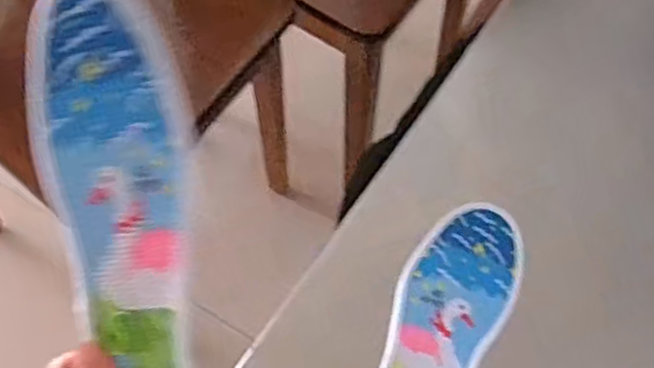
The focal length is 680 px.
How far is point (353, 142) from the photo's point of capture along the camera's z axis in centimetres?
115.5

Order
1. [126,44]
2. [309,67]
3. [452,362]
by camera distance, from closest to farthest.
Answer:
[126,44]
[452,362]
[309,67]

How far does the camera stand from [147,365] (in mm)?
318

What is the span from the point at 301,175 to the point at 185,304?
920 mm

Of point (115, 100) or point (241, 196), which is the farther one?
point (241, 196)

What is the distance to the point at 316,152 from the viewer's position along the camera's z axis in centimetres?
118.8

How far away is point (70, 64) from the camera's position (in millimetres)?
318

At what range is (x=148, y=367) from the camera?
0.318 meters

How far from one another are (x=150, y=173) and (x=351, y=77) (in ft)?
2.544

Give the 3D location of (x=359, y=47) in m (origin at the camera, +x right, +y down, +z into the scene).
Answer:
(0.047, -0.199, 1.027)

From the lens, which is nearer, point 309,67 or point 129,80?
point 129,80

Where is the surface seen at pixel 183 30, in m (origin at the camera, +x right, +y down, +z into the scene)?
(-0.242, -0.256, 1.164)

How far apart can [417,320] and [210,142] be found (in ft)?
2.624

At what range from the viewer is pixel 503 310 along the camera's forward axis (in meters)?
0.490

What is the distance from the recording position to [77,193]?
32.4 cm

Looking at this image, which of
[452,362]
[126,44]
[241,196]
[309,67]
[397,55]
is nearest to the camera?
[126,44]

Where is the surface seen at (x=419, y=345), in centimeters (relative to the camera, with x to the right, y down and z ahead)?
(6.5, 11.4, 47.5)

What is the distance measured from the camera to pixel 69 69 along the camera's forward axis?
0.318 metres

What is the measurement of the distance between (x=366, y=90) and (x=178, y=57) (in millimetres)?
339

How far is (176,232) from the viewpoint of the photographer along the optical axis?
1.033 ft

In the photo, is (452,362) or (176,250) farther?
(452,362)

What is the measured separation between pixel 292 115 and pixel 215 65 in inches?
7.12

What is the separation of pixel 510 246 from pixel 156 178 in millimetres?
303
